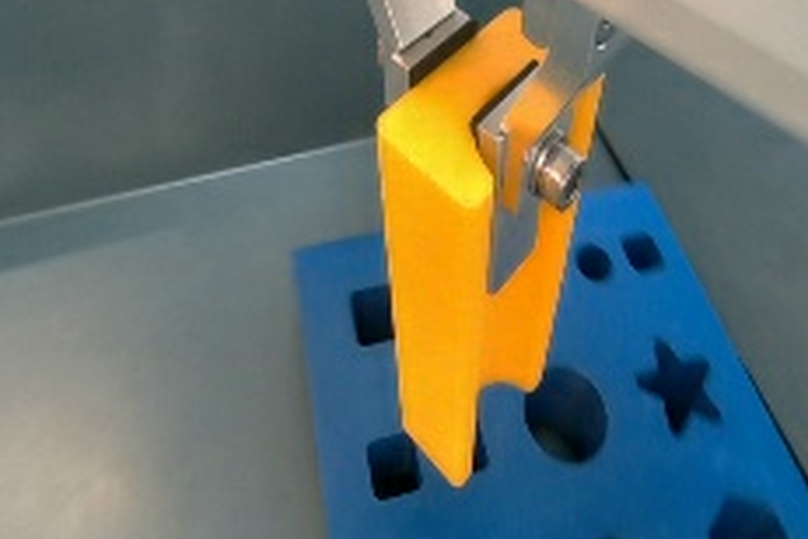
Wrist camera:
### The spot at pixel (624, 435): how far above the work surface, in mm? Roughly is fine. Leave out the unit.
49

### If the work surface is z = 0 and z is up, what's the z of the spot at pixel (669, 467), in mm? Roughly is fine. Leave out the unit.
49

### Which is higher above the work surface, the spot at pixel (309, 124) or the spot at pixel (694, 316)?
spot at pixel (694, 316)

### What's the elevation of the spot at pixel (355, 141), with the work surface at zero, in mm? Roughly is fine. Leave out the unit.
0

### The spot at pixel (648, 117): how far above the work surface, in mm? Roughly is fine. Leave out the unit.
36

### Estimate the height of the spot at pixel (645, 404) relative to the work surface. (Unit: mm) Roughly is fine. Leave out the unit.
49

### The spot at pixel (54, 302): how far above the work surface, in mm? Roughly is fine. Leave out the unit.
0

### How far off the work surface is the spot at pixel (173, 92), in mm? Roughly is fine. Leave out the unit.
47

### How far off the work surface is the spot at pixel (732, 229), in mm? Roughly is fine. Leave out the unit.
37

